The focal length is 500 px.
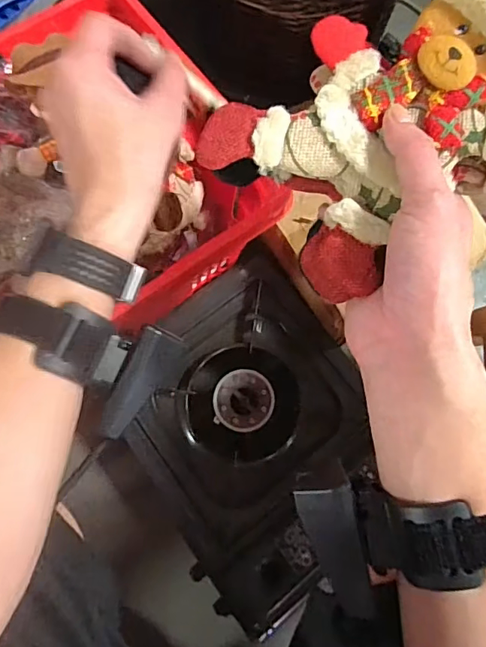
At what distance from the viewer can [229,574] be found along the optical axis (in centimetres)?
52.7

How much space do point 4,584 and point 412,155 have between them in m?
0.279

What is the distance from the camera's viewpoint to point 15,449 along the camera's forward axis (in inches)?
9.81

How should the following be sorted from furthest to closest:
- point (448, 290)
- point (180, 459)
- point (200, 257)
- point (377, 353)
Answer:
point (180, 459) → point (200, 257) → point (377, 353) → point (448, 290)

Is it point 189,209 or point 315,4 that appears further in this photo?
point 315,4

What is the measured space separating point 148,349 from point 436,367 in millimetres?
163

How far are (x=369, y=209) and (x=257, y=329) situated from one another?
13.96 inches

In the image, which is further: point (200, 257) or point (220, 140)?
point (200, 257)

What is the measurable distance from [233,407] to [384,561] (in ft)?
1.109

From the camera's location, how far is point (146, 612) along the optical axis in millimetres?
608

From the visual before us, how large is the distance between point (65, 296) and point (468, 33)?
9.83 inches

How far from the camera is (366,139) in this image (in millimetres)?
249

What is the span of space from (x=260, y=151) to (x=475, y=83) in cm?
11.6

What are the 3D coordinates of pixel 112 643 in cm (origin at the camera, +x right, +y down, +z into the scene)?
(-8.7, 21.2, 35.8)

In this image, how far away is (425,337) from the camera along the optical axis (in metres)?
0.221

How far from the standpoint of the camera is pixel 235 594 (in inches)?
20.68

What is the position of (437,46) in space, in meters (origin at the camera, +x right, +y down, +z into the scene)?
(0.098, -0.140, 0.234)

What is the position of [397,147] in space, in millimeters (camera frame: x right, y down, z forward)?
(78, -89, 239)

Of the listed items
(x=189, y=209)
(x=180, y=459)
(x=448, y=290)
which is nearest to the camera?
(x=448, y=290)

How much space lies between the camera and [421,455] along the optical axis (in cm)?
22.8

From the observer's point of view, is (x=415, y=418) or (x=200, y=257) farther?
(x=200, y=257)

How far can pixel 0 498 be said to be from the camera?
24.4 centimetres

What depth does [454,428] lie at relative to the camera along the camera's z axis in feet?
0.719
